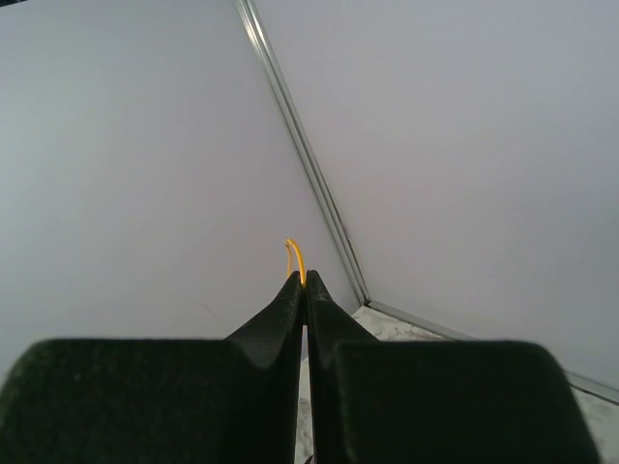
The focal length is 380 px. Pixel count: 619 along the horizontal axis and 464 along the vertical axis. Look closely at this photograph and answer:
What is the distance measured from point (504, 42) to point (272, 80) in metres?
0.53

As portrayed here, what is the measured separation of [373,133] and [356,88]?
9.4cm

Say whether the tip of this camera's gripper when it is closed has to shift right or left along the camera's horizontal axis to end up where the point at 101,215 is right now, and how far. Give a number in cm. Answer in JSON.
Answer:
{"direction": "left", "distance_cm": 39.1}

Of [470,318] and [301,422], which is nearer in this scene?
[301,422]

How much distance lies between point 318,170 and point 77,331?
0.63 m

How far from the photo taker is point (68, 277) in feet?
2.27

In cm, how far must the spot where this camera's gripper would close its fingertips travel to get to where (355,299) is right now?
101.8

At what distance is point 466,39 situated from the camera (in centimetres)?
52.7

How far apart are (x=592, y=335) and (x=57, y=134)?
98.5cm

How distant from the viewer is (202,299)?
85.5 cm

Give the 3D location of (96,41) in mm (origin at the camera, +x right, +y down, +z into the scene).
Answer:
(-386, -347, 674)

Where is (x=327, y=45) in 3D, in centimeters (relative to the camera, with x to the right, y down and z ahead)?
(3.1, -36.2, 72.6)

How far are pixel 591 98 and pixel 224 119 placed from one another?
25.87 inches

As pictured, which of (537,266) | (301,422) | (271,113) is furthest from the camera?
(271,113)

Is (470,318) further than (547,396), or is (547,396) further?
(470,318)

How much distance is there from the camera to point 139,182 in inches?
29.32

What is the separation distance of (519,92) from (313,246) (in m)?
0.63

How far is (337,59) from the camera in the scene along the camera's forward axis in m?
0.73

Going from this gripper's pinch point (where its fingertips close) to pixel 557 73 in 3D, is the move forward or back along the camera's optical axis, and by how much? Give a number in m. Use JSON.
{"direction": "forward", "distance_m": 0.322}

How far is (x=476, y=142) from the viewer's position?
604 millimetres

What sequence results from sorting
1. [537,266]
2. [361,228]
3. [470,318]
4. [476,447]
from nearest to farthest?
[476,447] < [537,266] < [470,318] < [361,228]

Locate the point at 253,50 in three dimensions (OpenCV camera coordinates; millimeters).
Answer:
(-131, -417, 858)

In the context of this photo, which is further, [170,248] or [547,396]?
[170,248]

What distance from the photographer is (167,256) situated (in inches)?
31.35

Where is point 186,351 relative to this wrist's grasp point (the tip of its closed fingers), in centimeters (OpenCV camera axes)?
(-0.5, -0.8, -11.6)

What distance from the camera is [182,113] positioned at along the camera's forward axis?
0.78m

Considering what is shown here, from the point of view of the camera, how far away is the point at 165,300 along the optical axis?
31.66 inches
